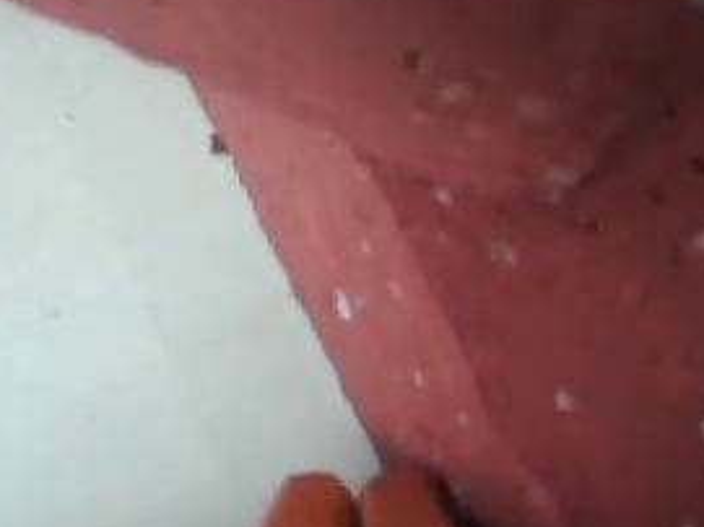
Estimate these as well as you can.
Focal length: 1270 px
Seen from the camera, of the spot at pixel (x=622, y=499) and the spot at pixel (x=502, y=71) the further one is the spot at pixel (x=622, y=499).
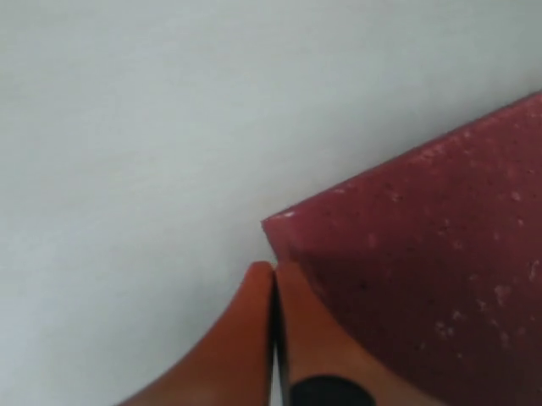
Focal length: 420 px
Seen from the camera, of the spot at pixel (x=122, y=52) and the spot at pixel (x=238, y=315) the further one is the spot at pixel (x=122, y=52).
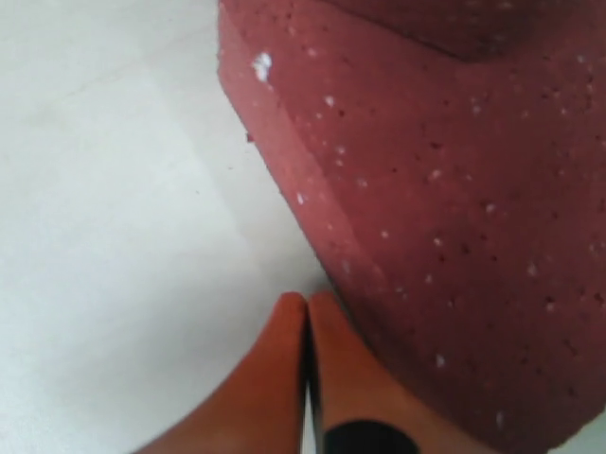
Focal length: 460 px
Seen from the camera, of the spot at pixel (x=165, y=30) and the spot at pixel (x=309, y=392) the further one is the spot at pixel (x=165, y=30).
